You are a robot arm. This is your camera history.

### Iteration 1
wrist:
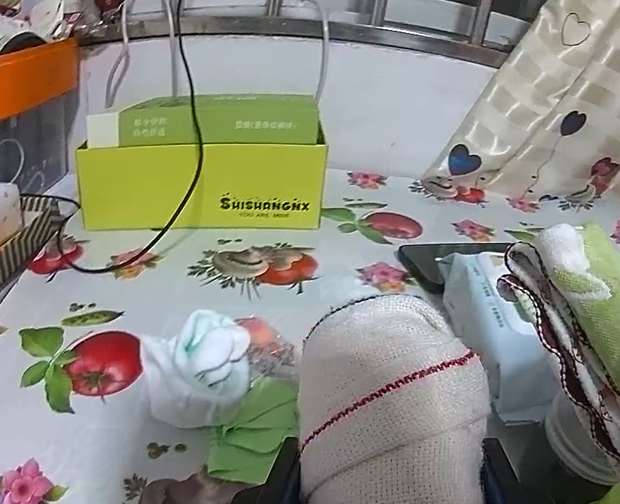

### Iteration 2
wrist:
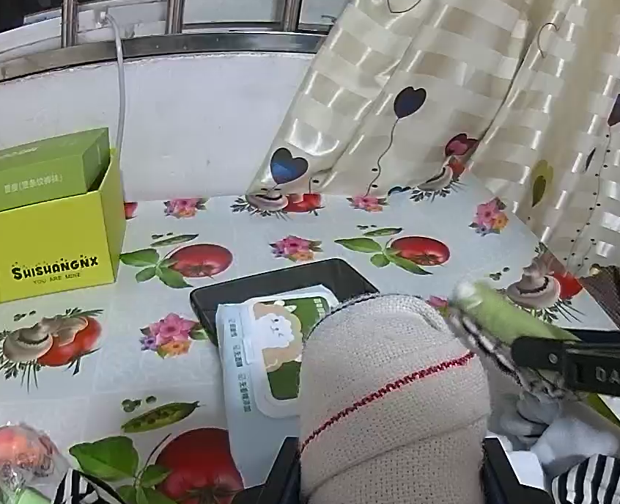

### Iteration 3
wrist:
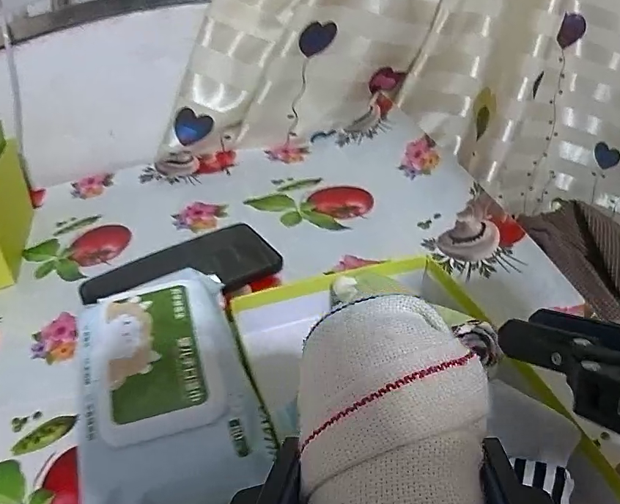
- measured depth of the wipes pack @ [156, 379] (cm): 20
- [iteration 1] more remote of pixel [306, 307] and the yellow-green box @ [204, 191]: yellow-green box @ [204, 191]
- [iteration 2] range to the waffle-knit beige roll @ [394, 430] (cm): 9
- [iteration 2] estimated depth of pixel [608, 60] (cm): 47
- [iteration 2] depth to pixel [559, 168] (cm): 58
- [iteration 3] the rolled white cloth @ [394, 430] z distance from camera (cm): 9
